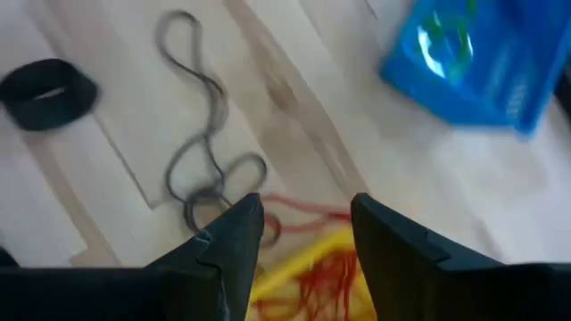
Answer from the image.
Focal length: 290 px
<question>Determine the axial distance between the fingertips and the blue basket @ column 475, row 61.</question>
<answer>17.4 cm</answer>
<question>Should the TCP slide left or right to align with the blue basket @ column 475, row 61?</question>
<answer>right</answer>
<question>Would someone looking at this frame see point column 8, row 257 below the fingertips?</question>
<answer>yes</answer>
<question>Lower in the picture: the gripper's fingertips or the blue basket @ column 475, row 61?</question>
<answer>the gripper's fingertips</answer>
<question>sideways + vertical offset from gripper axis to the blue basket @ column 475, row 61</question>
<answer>15.9 cm right / 4.5 cm up</answer>
